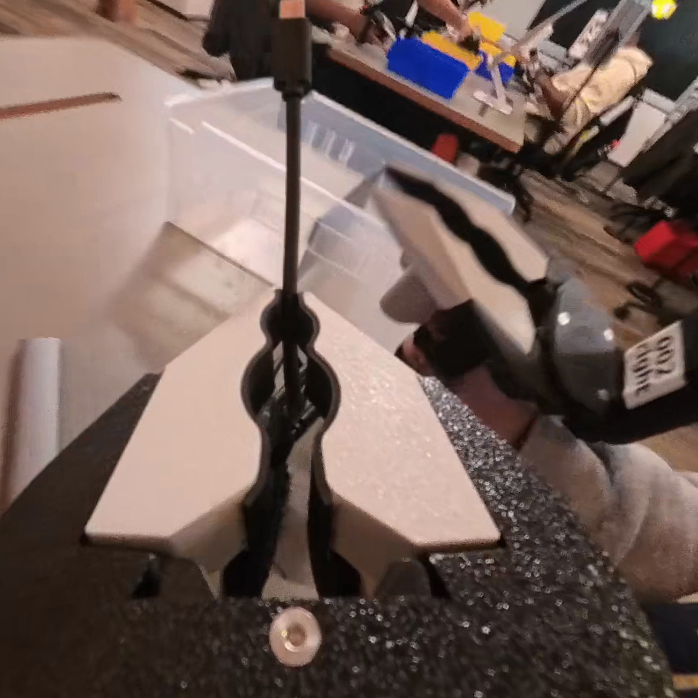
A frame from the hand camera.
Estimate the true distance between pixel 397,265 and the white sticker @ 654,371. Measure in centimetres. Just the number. 15.7
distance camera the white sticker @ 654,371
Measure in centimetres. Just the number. 22.8
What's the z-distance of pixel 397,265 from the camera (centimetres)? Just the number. 31.5
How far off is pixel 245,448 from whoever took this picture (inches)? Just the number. 3.0
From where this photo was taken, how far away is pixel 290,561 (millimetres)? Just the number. 222
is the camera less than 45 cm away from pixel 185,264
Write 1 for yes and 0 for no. 1
